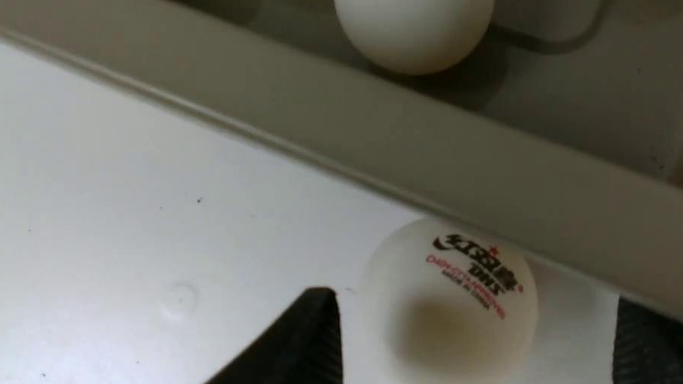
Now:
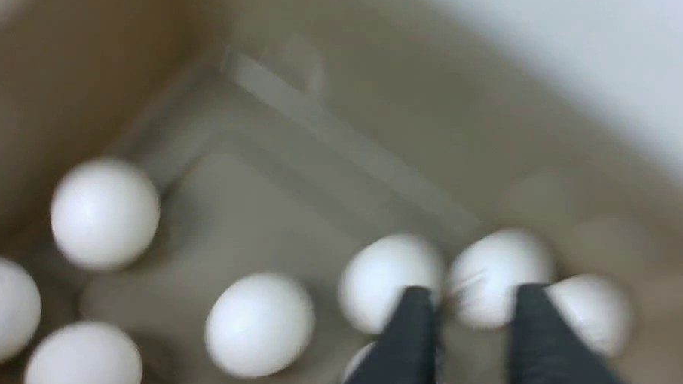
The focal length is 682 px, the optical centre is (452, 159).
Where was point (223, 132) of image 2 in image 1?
out of view
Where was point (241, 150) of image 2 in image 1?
out of view
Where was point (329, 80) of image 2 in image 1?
out of view
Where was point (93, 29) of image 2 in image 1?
out of view
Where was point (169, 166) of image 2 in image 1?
out of view
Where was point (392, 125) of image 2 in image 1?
out of view
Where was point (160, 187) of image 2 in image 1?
out of view
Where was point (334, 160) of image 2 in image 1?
out of view
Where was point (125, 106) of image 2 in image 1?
out of view
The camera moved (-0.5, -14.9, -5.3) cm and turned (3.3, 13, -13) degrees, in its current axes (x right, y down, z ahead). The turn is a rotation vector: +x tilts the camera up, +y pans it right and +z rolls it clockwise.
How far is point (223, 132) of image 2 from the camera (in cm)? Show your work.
In image 1: out of view, so can't triangulate
Depth by eye ≈ 28.4 cm
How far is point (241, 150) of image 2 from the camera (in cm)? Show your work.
In image 1: out of view, so can't triangulate
Depth by eye ≈ 28.3 cm
